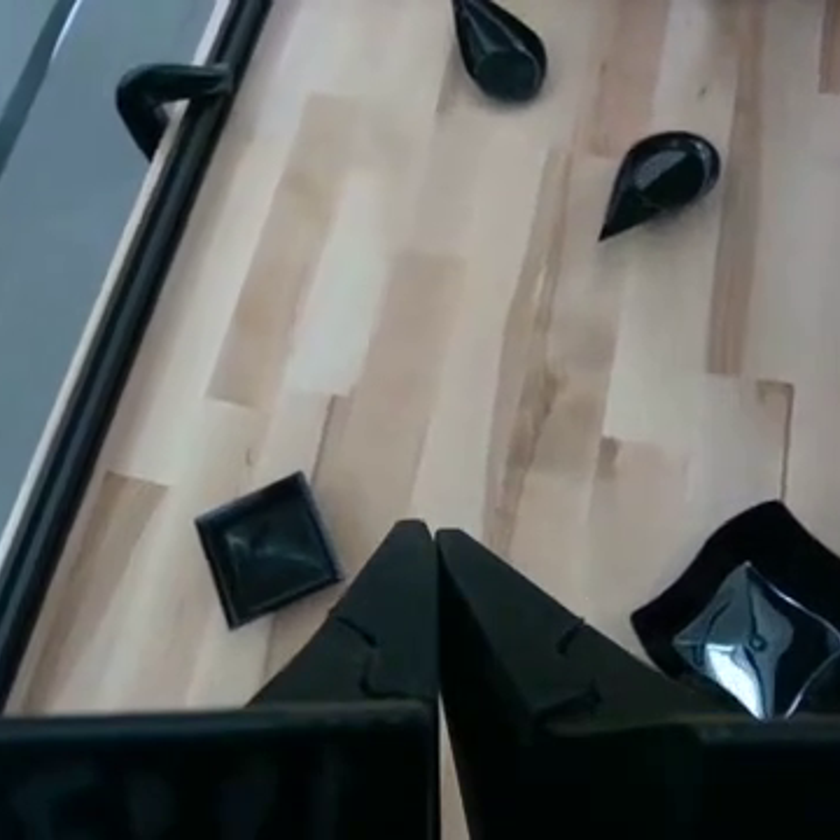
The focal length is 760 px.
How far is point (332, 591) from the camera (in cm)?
38.1
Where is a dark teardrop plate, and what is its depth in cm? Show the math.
Pixel: (670, 166)
Edges: (612, 193), (717, 154)
Span in the image = √((717 - 612)² + (193 - 154)²) = 112 px
Real span ≈ 6.2 cm
Depth = focal length · real span / span in the image = 760 · 6.2 / 112 = 42.1 cm
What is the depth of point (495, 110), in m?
0.466
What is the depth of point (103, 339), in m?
0.440
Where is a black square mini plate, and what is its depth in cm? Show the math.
Pixel: (269, 556)
Edges: (212, 573), (320, 527)
Span in the image = √((320 - 212)² + (573 - 527)²) = 117 px
Real span ≈ 5.8 cm
Depth = focal length · real span / span in the image = 760 · 5.8 / 117 = 37.7 cm
